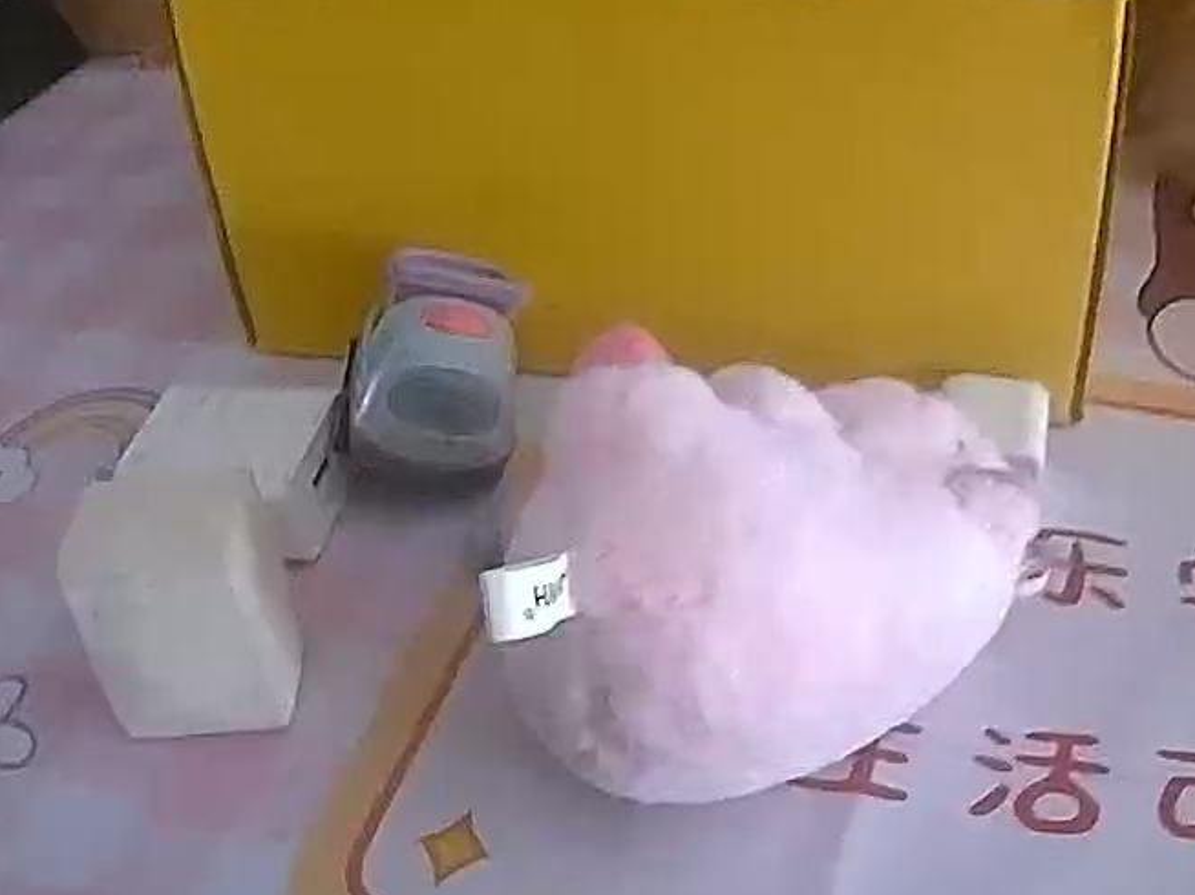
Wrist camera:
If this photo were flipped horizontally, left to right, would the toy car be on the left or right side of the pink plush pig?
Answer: right
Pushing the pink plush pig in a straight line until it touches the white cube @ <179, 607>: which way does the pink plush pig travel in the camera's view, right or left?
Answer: left
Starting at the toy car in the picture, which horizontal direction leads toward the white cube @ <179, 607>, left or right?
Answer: left
